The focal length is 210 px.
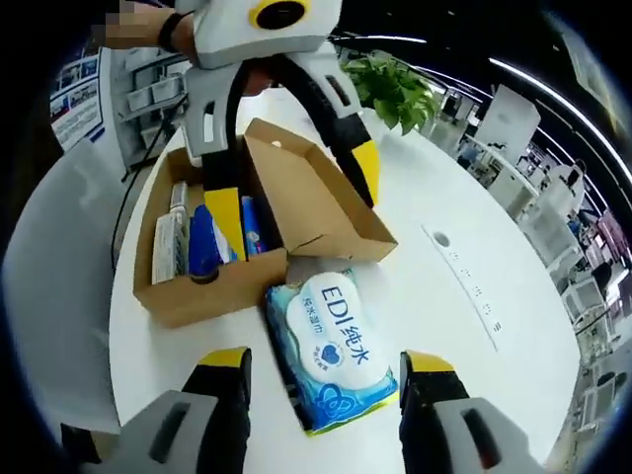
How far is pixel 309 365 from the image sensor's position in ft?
0.476

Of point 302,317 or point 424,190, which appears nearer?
point 302,317

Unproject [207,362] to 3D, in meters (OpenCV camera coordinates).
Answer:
(-0.054, 0.050, 0.077)

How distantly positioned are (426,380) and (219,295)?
0.187 m

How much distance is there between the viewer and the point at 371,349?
0.527 feet

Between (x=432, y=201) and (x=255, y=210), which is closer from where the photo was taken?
(x=255, y=210)

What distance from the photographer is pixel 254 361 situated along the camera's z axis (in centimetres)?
19.4

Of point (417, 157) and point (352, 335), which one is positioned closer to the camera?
point (352, 335)

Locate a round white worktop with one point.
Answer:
(514, 296)

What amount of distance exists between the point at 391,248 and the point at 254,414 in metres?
0.258

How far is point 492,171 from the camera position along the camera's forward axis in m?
2.700

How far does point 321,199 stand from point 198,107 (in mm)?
241

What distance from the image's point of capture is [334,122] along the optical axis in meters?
0.115

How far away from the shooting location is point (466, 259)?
14.35 inches

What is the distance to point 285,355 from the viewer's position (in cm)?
17.9

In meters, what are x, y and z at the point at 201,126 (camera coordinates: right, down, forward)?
(-0.071, -0.074, 0.087)

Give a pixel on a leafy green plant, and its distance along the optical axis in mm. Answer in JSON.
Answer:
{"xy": [390, 89], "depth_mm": 430}

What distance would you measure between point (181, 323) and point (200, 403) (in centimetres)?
19.1

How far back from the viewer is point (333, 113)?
112 mm
